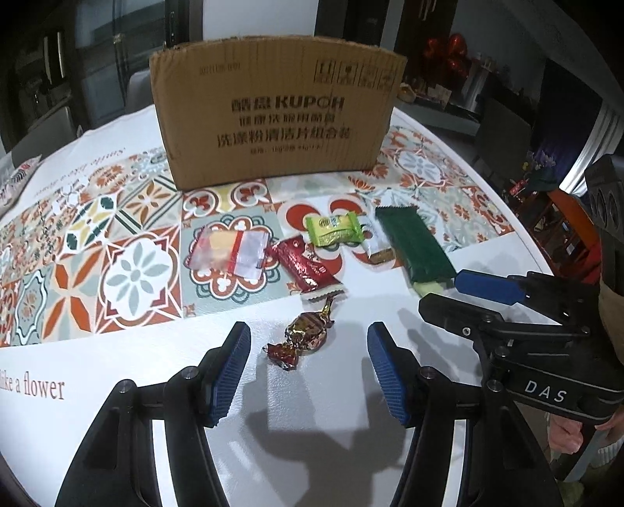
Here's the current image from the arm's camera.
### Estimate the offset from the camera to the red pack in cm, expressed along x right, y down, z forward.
-0.4, 0.0, 16.8

